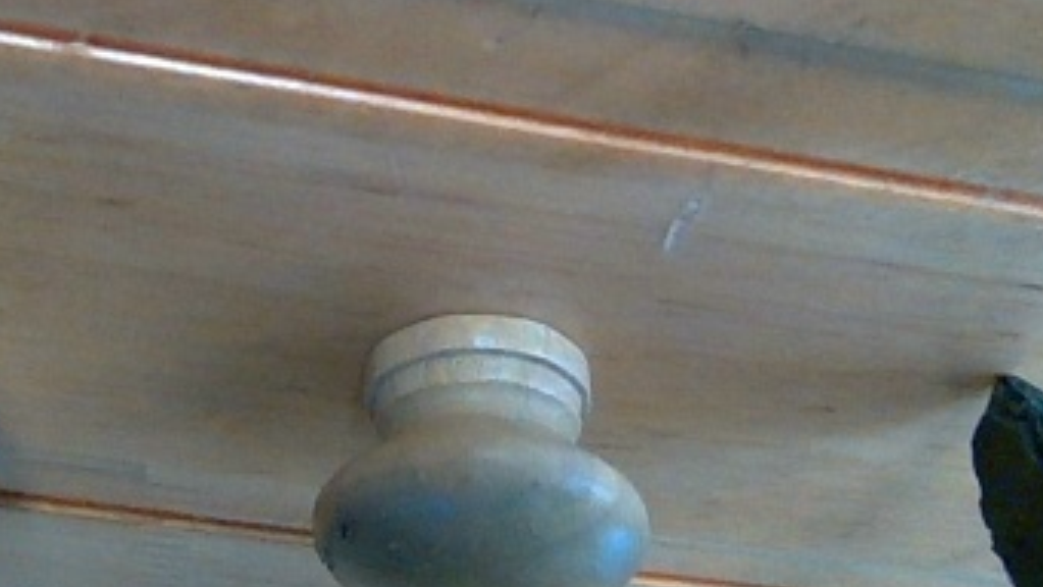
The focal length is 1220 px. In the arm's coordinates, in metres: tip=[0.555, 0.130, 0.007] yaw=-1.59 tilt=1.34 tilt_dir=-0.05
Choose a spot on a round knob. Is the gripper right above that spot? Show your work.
Round knob: pixel (475, 527)
Going straight down, the gripper lands at: (456, 403)
Gap right in the picture: about -0.001 m
Gap up in the picture: about -0.014 m
Picture right, in the arm's axes = (cos(yaw), sin(yaw)) = (cos(-1.59), sin(-1.59)) = (-0.019, -1.000)
Picture up, in the arm's axes = (-sin(yaw), cos(yaw)) = (1.000, -0.019)
Move = gap right * picture right + gap up * picture up = -0.001 * (-0.019, -1.000) + (-0.014) * (1.000, -0.019) = (-0.014, 0.001) m
Goal = tip + move = (0.555, 0.130) + (-0.014, 0.001) = (0.541, 0.131) m
Distance to move = sqrt((-0.014)^2 + 0.001^2) = 0.014 m
Lined up (within 0.02 m)? 0.014 < 0.02, so yes
